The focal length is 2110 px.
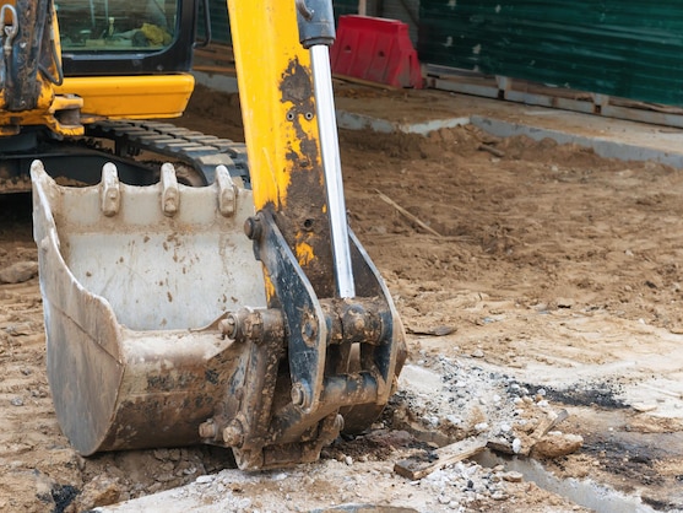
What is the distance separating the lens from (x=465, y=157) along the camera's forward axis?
18228 mm

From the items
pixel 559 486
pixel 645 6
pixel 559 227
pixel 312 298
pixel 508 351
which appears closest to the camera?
pixel 312 298

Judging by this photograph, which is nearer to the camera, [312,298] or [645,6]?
[312,298]

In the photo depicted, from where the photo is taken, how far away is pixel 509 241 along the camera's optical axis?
13.6 m

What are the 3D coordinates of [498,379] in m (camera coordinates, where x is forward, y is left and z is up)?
(8.64, -0.64, -0.50)

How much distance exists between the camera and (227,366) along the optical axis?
266 inches

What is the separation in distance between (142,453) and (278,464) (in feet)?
2.18

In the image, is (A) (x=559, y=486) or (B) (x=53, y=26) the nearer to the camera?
(A) (x=559, y=486)

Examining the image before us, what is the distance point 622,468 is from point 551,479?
0.26m

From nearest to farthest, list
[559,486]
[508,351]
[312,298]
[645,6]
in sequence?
[312,298]
[559,486]
[508,351]
[645,6]

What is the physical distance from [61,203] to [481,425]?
1.99m

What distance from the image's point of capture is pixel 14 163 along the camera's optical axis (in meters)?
12.4

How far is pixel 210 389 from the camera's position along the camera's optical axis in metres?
6.83

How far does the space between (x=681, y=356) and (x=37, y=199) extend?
10.4 ft

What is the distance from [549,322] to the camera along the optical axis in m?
10.6

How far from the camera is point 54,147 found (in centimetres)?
1275

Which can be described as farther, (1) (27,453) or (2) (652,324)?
(2) (652,324)

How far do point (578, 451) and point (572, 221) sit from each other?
699 centimetres

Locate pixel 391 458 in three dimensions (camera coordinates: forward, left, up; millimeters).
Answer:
(7521, -179, -720)

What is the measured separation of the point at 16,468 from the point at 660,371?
315 cm

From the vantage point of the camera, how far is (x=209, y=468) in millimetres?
7422

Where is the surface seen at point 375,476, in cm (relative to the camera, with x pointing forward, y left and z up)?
(714, -12, -75)

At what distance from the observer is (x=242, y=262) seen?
9314mm
